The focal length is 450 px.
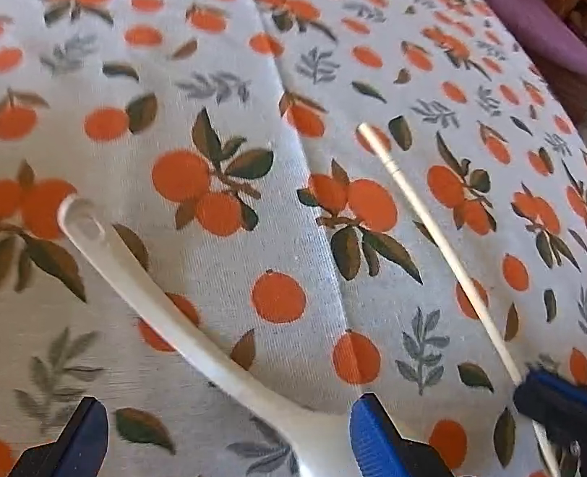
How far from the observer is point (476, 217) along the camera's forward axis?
22.7 cm

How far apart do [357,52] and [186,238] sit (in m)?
0.181

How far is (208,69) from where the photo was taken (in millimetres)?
216

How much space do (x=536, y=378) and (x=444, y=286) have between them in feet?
0.196

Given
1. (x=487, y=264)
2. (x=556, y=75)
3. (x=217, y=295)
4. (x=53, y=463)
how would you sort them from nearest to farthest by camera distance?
(x=53, y=463)
(x=217, y=295)
(x=487, y=264)
(x=556, y=75)

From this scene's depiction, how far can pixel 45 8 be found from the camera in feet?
0.690

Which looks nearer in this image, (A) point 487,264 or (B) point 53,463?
(B) point 53,463

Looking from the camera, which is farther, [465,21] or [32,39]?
[465,21]

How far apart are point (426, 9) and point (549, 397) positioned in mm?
335

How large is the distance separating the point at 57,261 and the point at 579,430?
0.213 metres

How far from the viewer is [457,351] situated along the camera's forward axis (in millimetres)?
181

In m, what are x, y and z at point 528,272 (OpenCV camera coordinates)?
(0.131, 0.015, 0.223)

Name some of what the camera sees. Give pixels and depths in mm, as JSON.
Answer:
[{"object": "orange-print tablecloth", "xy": [159, 14], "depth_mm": 231}, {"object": "white spoon", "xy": [231, 370], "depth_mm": 143}]

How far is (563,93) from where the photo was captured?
0.925 metres

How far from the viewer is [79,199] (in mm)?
156

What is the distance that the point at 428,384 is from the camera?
6.62 inches

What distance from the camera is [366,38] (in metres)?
0.283

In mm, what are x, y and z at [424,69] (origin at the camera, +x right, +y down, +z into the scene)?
(94, -119, 288)
